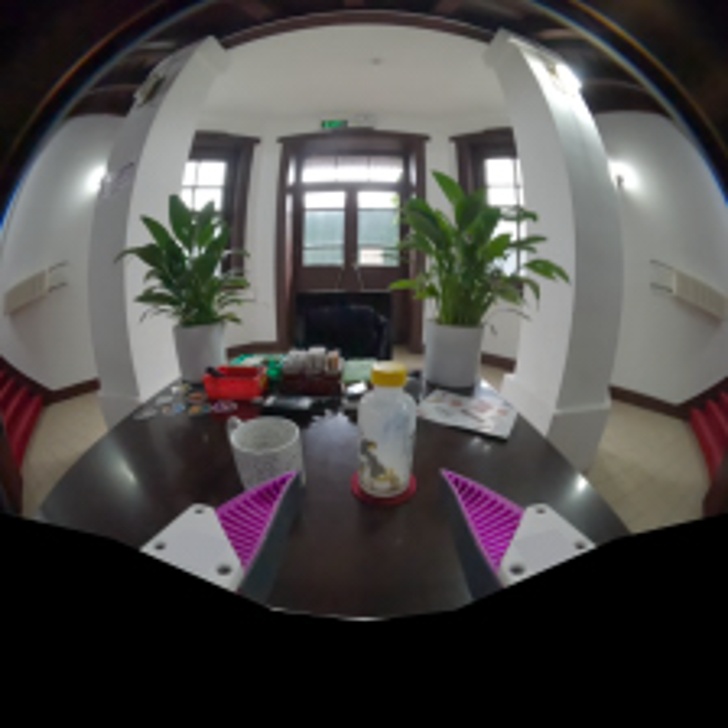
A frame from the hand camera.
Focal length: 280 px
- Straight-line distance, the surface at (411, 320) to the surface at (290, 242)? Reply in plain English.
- 1.86 m
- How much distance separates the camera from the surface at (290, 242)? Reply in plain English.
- 3.33 m.
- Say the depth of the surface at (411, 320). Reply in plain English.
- Looks like 3.64 m.
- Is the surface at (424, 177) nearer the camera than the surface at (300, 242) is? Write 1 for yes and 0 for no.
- 1
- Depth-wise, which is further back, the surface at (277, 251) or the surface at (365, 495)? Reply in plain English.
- The surface at (277, 251) is further away.
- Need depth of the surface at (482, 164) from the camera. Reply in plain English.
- The surface at (482, 164) sits about 2.69 m away.
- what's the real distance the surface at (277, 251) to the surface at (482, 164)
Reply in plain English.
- Best guess: 2.84 m.
